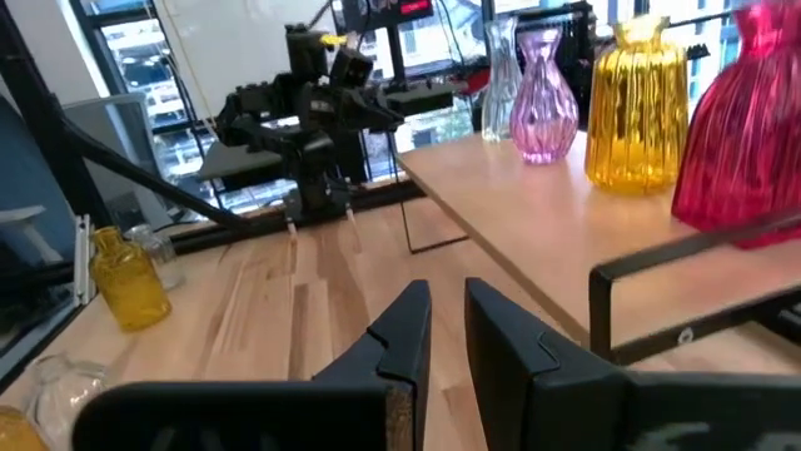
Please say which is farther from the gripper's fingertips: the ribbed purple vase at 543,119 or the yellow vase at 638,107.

The ribbed purple vase.

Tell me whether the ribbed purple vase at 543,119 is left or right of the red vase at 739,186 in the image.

Left.

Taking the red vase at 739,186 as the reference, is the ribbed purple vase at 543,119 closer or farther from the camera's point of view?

Farther.

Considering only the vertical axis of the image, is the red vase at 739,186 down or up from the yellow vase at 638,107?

Down.

